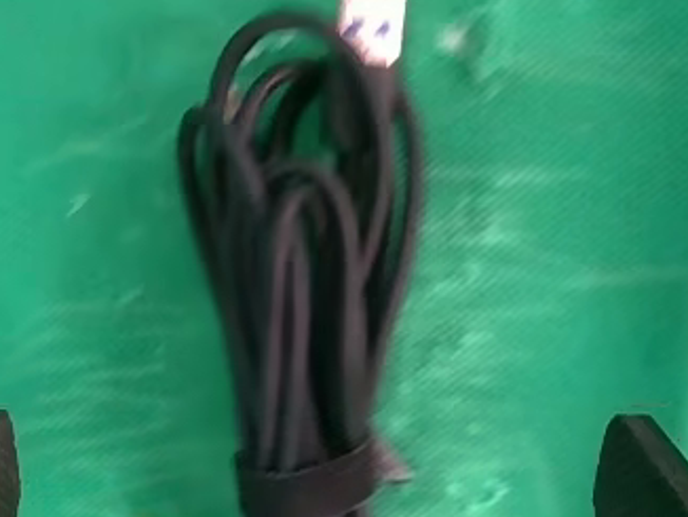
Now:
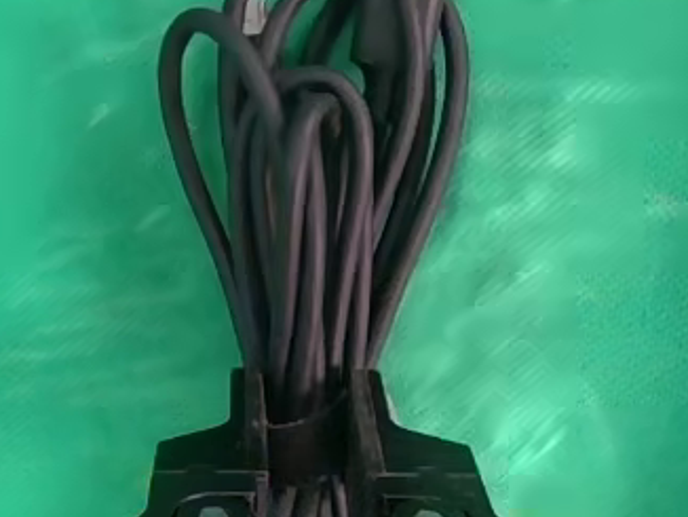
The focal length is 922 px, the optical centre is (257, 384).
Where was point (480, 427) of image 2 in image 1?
[433, 480]
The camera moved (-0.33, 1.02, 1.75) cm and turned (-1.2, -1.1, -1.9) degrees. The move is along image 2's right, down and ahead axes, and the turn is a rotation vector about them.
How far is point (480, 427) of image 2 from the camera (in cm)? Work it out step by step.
In image 1: (433, 480)
Lens distortion: small
With the camera's turn undone = (433, 480) rotated by (1.2, 1.1, 1.9) degrees = (448, 467)
Disparity in y = 467 - 427 = 40 px
Pixels from centre = 467 - 384 = 83 px
Depth = (focal length · move down - pixels from centre · move ahead) / disparity = (922 · 1.02 - 83 · 1.75) / 40 = (940.44 - 145.25) / 40 = 795.19 / 40 = 19.9 cm
